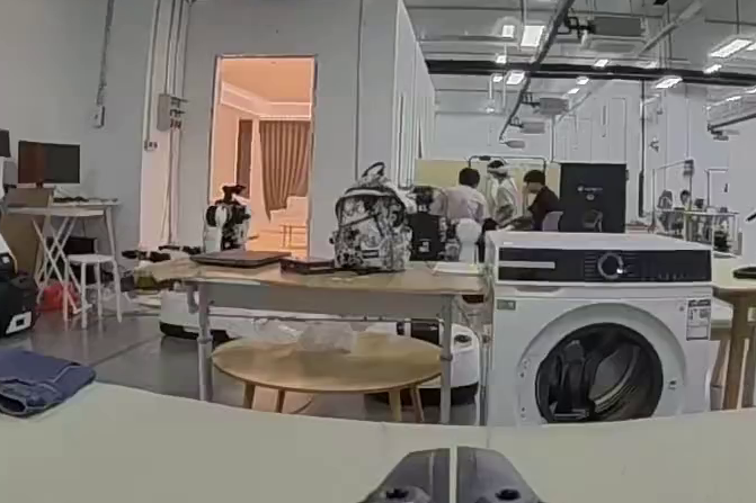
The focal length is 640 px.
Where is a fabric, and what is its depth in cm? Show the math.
Pixel: (286, 142)
Endpoints: (285, 120), (285, 207)
Apparent size = 207 - 120 = 87 px
Real size ≈ 95.6 cm
Distance = focal length * real size / apparent size = 640 * 95.6 / 87 = 703.3 cm
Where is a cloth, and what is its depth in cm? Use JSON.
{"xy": [16, 382], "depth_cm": 92.7}
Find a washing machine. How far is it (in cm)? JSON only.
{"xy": [594, 322], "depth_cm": 160.3}
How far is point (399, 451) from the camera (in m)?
0.96
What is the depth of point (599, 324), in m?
1.61
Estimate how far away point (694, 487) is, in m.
0.80
